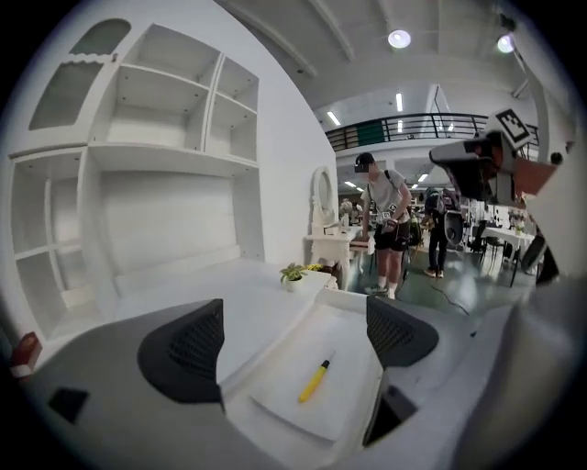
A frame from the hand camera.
Where along the depth axis is pixel <419, 225>, counting from the camera, in mm? A rough figure will do. Just the number. 1267
Camera-to-pixel <185, 190> range, in mm? A rough figure will do. Just the number. 576
Checking: how far is pixel <255, 345> from my camera right now, in mm? A rough figure will do. Just the number. 231
Tell me how far it is between pixel <265, 153> and pixel <419, 225>. I need it in mm. A rough figure will do. Just the number. 1733
I want to know how far pixel <291, 104> is from the camera. I need it in mm. A rough figure will do. Just the number. 1153
Quick one: depth of pixel <265, 153>, in mm? A rough figure will do. Just the number. 954
How far into the scene is pixel <355, 138>, counting from the camera, in mm? A rough figure will do. Just the number. 3595
